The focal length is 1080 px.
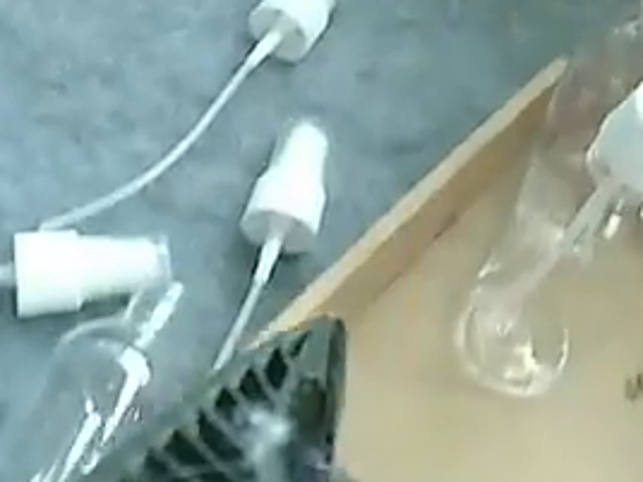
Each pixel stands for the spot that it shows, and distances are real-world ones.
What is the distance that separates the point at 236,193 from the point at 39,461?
0.096 metres

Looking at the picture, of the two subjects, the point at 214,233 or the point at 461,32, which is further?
the point at 461,32

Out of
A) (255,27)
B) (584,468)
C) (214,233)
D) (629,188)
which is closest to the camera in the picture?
(629,188)

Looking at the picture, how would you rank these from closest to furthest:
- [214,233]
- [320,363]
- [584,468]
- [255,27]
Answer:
[320,363] < [584,468] < [214,233] < [255,27]

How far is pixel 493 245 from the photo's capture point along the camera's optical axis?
342mm

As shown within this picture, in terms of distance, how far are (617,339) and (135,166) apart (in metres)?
0.159

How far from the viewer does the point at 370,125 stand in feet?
1.188

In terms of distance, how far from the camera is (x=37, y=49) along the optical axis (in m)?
0.359

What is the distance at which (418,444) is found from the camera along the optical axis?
30.8cm

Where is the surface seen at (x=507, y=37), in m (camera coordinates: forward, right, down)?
(0.391, 0.068, -0.075)

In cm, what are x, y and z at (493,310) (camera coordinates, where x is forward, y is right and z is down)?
(33.1, 5.3, 2.2)

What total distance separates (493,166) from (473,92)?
0.049 metres

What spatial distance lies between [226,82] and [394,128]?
5.8 cm

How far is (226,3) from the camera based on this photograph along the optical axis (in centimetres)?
38.0

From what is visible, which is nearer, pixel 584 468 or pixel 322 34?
pixel 584 468

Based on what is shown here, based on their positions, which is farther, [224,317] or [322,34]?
[322,34]

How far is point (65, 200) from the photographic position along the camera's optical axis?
1.091 feet

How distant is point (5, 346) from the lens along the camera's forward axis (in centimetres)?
30.8

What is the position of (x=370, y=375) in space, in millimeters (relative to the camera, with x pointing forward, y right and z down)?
(316, 14, 38)

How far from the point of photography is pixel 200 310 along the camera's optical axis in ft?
1.053

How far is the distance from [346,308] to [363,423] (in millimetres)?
33

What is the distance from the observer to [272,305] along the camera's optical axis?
0.324 meters

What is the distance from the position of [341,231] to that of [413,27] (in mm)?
92
